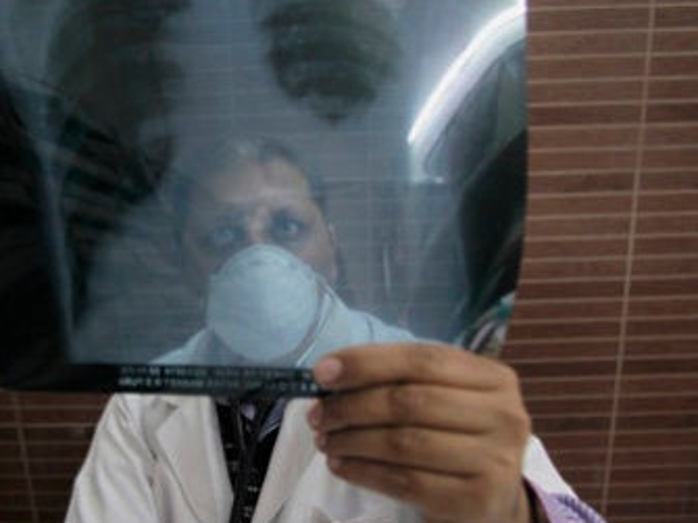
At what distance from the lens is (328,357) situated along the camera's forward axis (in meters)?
0.43

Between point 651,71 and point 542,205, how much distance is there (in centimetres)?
40

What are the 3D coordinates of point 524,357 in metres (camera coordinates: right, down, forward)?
(0.47, 0.26, 1.80)

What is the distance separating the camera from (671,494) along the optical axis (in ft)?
6.42

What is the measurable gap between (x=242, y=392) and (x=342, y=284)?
103mm

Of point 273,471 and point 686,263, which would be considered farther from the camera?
point 686,263

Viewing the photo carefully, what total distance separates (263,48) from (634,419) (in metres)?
1.78

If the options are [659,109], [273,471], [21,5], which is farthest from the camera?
[659,109]

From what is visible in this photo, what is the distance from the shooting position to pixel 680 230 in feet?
5.76

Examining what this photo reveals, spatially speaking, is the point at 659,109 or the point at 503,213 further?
the point at 659,109

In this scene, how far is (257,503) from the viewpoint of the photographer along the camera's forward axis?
80cm

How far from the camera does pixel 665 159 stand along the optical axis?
171 centimetres

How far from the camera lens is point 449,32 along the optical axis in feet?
1.40

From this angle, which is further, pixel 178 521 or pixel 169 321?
pixel 178 521

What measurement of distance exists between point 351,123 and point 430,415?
0.21 meters

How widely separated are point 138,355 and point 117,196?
0.38 feet

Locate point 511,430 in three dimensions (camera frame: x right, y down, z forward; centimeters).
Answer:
(12, 12, 48)

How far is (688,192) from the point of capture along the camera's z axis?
174 centimetres

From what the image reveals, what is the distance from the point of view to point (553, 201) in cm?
170

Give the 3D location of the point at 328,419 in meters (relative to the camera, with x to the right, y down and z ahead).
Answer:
(-0.02, 0.11, 0.45)

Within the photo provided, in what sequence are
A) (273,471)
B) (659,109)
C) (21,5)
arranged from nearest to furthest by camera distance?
(21,5), (273,471), (659,109)

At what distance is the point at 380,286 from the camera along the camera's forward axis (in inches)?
17.8

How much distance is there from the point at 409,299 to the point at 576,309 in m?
1.44
